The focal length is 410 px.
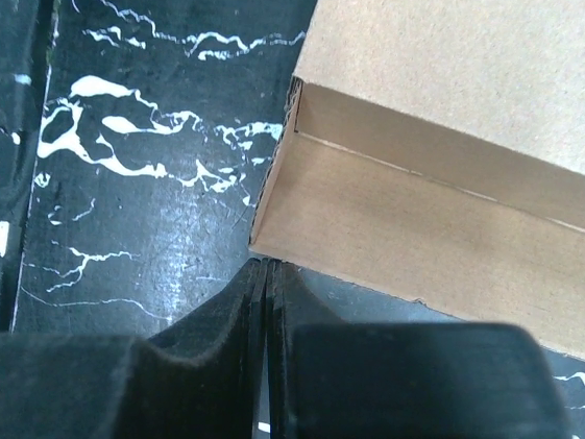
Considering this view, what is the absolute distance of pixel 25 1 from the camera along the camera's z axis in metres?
0.18

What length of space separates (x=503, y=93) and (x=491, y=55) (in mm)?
13

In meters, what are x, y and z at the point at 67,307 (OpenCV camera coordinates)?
(-0.102, 0.040, 0.183)

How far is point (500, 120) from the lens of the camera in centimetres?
13.6

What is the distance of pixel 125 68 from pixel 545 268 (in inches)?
8.12

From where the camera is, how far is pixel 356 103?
137 millimetres

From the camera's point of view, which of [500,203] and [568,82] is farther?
[500,203]

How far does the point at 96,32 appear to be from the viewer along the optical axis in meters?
0.18

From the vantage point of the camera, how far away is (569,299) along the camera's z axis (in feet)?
0.59

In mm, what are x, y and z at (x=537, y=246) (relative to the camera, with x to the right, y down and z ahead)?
(109, 12, 182)

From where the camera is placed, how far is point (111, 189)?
18.2 centimetres

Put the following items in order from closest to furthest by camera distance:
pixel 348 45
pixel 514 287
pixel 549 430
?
pixel 549 430 → pixel 348 45 → pixel 514 287

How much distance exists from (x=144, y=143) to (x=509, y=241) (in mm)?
167

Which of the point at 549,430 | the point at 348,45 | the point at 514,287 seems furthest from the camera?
the point at 514,287

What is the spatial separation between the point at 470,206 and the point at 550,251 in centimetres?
4.2

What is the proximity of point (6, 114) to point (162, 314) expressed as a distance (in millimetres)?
115

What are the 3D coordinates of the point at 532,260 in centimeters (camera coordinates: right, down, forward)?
(10.6, 1.8, 18.1)

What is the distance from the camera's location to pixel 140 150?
18.1cm

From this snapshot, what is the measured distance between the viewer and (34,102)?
182 mm

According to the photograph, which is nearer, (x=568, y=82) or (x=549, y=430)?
(x=549, y=430)

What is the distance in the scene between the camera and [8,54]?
182mm

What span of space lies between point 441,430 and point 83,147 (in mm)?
188

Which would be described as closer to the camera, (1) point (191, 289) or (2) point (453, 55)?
(2) point (453, 55)
